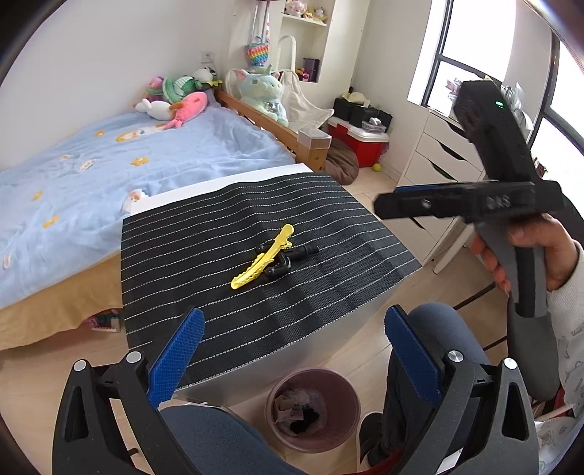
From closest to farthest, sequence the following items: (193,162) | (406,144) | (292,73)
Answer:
(193,162) < (292,73) < (406,144)

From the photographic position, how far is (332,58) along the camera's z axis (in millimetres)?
1177

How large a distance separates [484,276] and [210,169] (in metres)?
1.584

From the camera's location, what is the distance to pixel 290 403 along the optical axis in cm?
53.0

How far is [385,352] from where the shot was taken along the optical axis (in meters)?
0.707

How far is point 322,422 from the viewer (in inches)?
19.43

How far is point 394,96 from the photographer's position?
1.296 metres

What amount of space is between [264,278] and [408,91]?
5.654ft

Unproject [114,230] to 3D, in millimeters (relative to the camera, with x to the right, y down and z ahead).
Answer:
(-406, -39, 383)

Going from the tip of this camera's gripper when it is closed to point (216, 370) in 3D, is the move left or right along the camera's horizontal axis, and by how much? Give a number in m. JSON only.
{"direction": "left", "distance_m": 0.079}

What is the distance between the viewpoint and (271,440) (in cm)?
46.9

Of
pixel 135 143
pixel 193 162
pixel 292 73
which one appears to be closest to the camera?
pixel 193 162

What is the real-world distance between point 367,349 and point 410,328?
2.406ft

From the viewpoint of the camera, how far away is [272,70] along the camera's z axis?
3.368 ft

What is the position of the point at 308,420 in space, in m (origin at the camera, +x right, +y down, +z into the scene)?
(0.039, 0.491, 0.503)

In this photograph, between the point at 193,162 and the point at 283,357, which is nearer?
the point at 283,357

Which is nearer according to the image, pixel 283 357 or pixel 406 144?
pixel 283 357

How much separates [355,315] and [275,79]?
121.2cm

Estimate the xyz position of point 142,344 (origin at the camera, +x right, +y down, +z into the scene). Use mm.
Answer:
(-172, 109, 192)

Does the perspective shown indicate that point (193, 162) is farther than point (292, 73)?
No

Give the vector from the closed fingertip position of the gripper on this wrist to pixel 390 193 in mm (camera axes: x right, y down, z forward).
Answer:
(65, -72, 10)

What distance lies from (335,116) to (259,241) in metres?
1.632

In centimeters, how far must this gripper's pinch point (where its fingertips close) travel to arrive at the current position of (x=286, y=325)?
12.2

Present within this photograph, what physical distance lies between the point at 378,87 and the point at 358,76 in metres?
0.221

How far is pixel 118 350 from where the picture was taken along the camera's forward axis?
53.9cm

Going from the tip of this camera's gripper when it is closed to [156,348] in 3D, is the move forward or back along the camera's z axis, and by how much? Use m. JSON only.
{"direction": "back", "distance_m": 0.059}

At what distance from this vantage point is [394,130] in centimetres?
143.9
